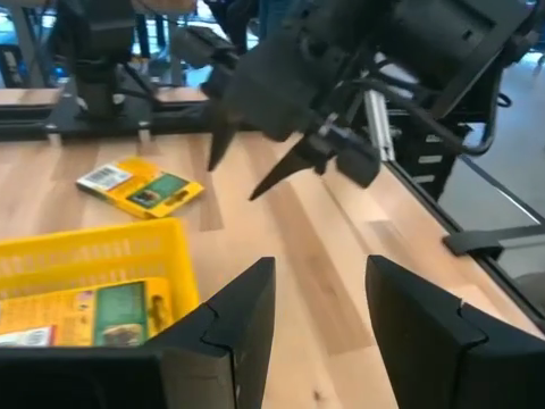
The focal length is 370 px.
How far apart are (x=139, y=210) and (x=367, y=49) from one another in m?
0.26

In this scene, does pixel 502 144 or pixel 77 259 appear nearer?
pixel 77 259

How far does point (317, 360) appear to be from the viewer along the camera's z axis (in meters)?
0.26

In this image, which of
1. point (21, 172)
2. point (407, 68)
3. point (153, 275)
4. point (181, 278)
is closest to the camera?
point (407, 68)

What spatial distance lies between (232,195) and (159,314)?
185 mm

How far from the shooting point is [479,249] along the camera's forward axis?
0.36 m

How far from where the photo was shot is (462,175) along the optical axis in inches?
87.28

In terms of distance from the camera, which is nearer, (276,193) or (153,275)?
(153,275)

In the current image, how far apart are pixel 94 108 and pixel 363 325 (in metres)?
0.42

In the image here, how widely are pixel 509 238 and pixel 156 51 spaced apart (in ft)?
8.65

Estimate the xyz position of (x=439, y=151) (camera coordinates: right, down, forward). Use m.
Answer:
(0.303, -0.095, 0.648)

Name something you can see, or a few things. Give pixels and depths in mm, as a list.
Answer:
- box [140,189]: 396 mm

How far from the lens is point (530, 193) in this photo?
2072mm

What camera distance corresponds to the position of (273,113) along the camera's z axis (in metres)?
0.22

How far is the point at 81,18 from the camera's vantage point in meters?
0.40

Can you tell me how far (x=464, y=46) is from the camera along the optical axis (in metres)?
0.21

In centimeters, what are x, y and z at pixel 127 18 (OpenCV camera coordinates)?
(-16.4, -21.1, 42.7)

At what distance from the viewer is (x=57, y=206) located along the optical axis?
38.3 cm
